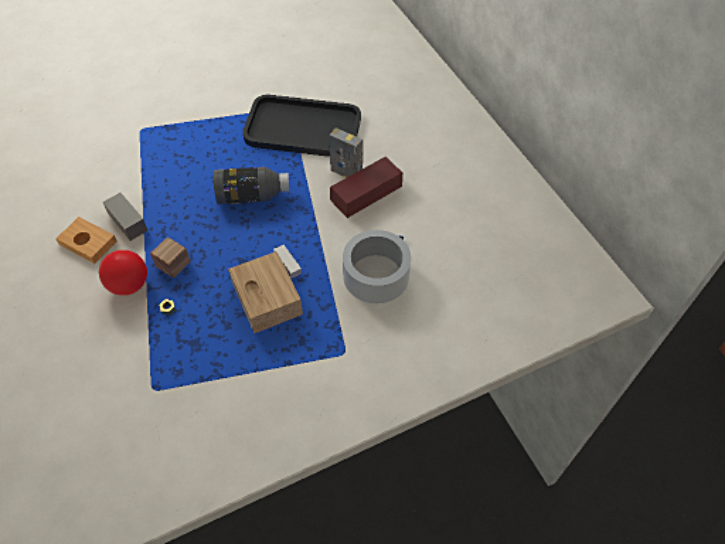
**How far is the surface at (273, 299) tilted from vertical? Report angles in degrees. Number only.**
89

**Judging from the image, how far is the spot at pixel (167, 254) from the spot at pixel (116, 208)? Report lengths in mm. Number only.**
134

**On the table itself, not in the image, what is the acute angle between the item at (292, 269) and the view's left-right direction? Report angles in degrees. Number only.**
57

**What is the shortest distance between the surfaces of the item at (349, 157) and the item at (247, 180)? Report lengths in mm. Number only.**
76

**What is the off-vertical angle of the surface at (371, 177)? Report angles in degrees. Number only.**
90

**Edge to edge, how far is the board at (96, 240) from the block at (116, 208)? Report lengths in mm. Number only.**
15

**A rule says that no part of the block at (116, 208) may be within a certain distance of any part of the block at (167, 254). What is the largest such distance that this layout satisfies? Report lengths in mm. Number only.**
60

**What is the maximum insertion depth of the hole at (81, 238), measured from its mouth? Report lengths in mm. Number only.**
15

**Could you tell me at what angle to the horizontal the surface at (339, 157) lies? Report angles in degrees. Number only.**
90

